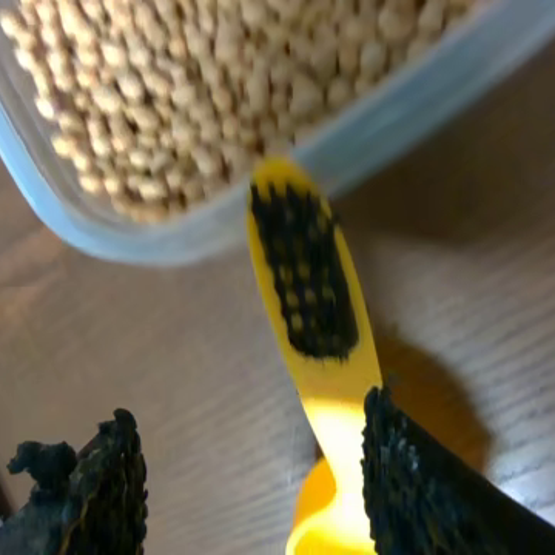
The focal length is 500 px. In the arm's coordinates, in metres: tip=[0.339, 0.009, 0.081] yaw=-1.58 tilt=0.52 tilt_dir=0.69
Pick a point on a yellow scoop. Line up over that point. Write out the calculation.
Yellow scoop: pixel (335, 380)
Where the gripper would land: (326, 362)
Gap right in the picture ~ 0.014 m
Gap up in the picture ~ 0.010 m (measured in the arm's xy plane; from this camera angle, the point appears below the landing spot)
Picture right, in the arm's axes = (cos(yaw), sin(yaw)) = (cos(-1.58), sin(-1.58)) = (-0.009, -1.000)
Picture up, in the arm's axes = (-sin(yaw), cos(yaw)) = (1.000, -0.009)
Move = gap right * picture right + gap up * picture up = 0.014 * (-0.009, -1.000) + 0.010 * (1.000, -0.009) = (0.010, -0.014) m
Goal = tip + move = (0.339, 0.009) + (0.010, -0.014) = (0.349, -0.005) m
Length of the move = sqrt(0.010**2 + (-0.014)**2) = 0.017 m
Lined up to begin with (within 0.02 m)? 0.017 < 0.02, so yes
